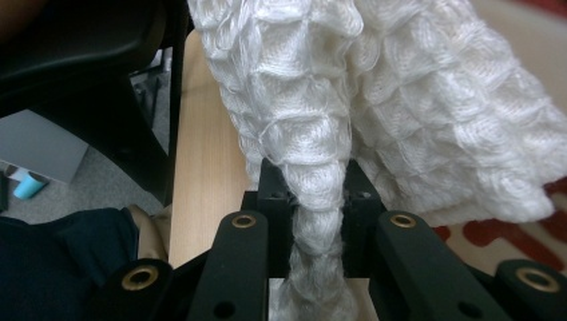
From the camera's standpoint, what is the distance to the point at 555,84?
0.657 ft

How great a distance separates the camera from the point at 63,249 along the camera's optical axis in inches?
9.54

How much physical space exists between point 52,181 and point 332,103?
1.522 metres

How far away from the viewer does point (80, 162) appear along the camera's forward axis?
1235 millimetres

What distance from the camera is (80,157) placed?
48.67 inches

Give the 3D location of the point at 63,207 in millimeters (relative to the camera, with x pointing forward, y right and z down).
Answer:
(1140, -866, 188)

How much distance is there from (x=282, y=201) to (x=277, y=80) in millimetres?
31

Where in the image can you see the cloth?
[401,100]

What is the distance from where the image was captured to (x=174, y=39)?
257mm

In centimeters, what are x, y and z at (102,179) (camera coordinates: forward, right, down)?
(115.5, -72.0, 7.8)

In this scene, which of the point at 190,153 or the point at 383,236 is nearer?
the point at 383,236

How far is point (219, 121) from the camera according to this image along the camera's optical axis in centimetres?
27.4

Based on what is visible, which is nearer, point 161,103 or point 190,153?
point 190,153

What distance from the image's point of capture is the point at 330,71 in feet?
0.248

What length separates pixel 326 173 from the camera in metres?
0.079

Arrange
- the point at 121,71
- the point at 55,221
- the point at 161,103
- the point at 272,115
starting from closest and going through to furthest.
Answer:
the point at 272,115 < the point at 121,71 < the point at 55,221 < the point at 161,103

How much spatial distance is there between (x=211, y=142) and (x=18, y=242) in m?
0.168

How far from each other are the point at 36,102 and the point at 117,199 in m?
0.989
